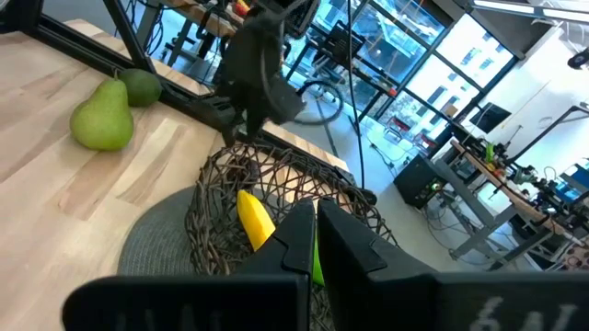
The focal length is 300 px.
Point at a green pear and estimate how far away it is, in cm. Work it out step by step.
Location: (101, 119)
Edge pixels: (94, 92), (107, 150)
Span in the image = √((107 - 94)² + (150 - 92)²) = 59 px
Physical span ≈ 7.6 cm
Depth = focal length × physical span / span in the image = 300 × 7.6 / 59 = 38.6 cm
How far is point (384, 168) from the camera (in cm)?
390.6
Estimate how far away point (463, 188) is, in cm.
309.8
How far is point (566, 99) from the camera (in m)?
3.95
